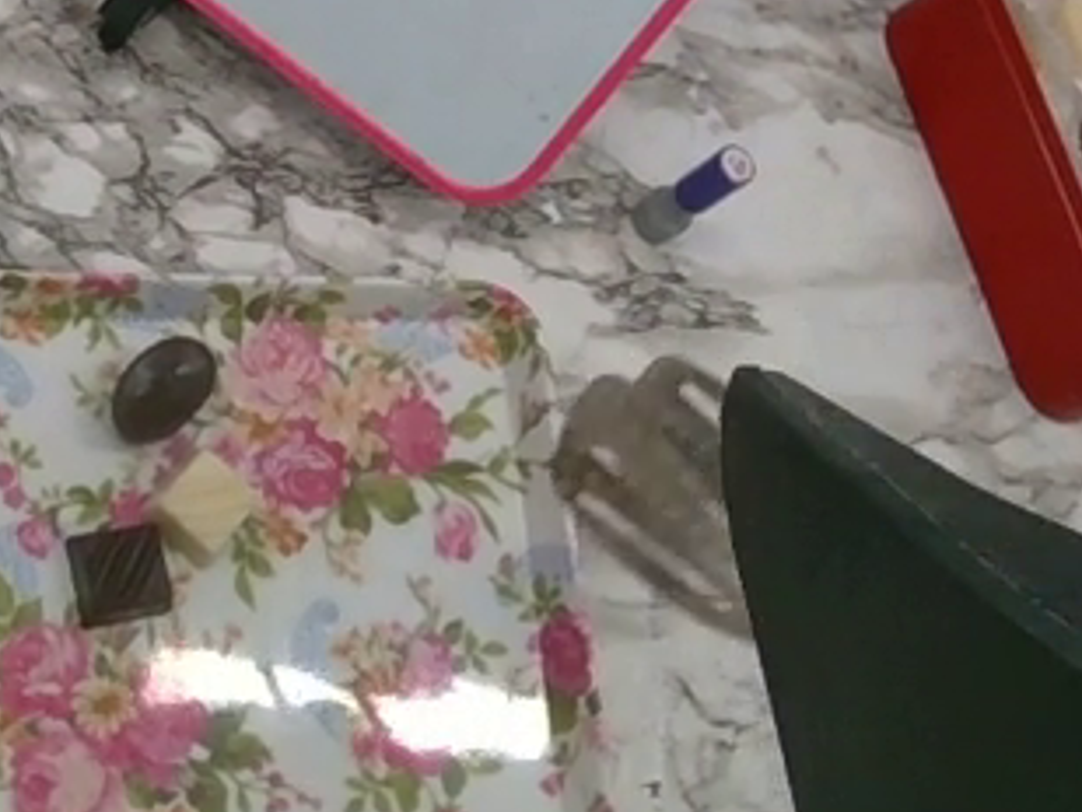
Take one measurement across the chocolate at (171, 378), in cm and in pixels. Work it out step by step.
Actual span ≈ 3.6 cm
Edge pixels: (118, 433), (204, 346)
Span in the image = sqrt((204 - 118)^2 + (433 - 346)^2) = 122 px
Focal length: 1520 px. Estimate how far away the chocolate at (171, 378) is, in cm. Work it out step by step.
Depth = focal length * actual span / span in the image = 1520 * 3.6 / 122 = 44.9 cm
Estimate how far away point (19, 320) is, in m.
0.460
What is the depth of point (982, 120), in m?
0.587
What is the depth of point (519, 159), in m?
0.488
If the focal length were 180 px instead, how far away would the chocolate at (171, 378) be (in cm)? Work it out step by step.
Depth = focal length * actual span / span in the image = 180 * 3.6 / 122 = 5.3 cm
